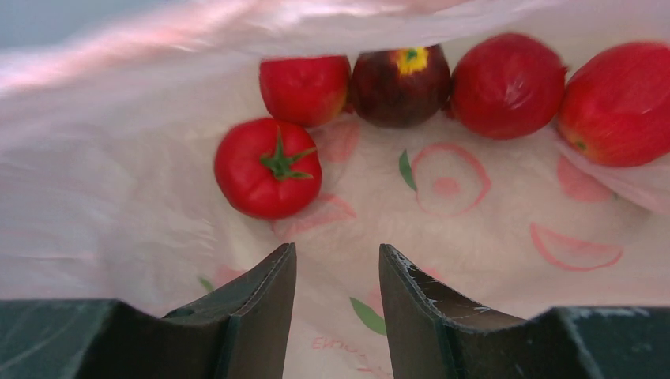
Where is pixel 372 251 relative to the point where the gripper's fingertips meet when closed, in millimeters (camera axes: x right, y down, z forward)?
(27, 20, 127)

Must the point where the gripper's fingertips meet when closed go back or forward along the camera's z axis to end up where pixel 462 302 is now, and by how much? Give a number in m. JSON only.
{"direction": "back", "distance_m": 0.066}

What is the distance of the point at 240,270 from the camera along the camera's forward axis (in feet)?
0.975

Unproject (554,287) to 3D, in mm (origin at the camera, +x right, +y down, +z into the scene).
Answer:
(154, 68, 246)

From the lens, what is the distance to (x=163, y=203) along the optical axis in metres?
0.333

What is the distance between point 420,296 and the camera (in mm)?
86

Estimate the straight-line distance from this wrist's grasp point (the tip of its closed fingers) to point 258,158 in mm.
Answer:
119

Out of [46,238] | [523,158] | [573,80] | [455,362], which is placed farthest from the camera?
[46,238]

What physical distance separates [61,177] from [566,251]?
44.6 cm

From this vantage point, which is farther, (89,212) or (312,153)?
(89,212)

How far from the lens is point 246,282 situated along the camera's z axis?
0.317ft

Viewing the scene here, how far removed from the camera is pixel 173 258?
0.317m

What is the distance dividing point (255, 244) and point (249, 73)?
17.0cm

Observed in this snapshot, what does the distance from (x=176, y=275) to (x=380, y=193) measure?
0.655 feet

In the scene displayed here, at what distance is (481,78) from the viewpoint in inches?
9.29

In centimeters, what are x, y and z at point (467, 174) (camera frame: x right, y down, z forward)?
(10.1, -1.6, 27.6)

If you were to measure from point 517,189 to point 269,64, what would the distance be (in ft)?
0.701

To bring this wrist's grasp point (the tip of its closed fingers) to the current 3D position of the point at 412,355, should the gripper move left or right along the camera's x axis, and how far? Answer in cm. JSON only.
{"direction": "right", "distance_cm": 1.8}

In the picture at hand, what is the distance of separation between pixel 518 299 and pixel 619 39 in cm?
23.0

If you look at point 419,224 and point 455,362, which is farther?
point 419,224

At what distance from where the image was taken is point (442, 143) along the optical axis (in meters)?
0.286

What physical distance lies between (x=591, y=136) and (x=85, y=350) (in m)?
0.278

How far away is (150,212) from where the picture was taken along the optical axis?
13.06 inches

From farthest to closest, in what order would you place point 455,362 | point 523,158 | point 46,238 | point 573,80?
point 46,238 > point 523,158 > point 573,80 > point 455,362

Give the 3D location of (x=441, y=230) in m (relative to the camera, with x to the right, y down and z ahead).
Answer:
(0.078, 0.028, 0.269)

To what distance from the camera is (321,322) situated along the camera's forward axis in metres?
0.268
